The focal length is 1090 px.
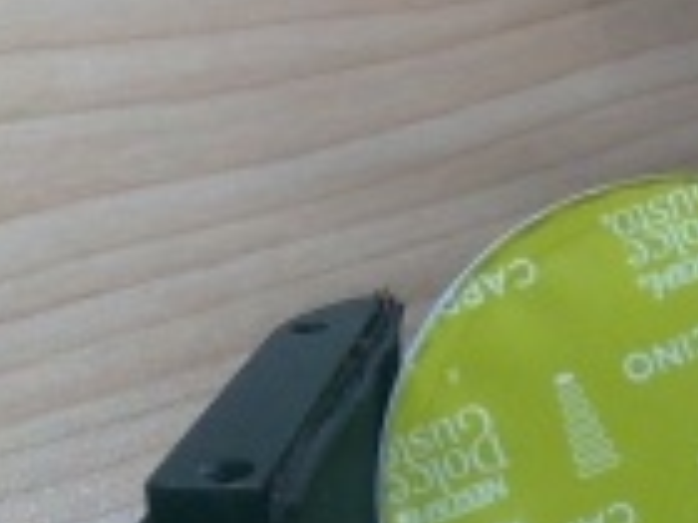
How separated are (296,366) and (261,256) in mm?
60

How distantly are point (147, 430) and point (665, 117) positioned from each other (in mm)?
81

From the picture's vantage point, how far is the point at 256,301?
0.466 feet

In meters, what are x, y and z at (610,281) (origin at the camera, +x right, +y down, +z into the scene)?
(0.020, 0.001, 0.082)

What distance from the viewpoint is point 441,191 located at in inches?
5.86

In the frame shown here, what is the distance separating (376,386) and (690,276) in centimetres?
2.7

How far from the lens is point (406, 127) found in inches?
6.13

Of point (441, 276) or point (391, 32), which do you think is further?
point (391, 32)

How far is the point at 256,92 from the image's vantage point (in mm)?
162

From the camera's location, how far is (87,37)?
171 millimetres

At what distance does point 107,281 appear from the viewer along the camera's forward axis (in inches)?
5.77

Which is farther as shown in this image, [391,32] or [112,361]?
[391,32]

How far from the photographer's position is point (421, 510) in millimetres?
81

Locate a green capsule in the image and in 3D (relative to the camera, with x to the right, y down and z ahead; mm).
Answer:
[695,495], at (25, 17, 76)

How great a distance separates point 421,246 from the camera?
14.4 centimetres

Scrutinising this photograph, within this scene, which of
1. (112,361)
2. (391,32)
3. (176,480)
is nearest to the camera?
(176,480)

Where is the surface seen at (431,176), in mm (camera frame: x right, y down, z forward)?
(11, -11, 150)
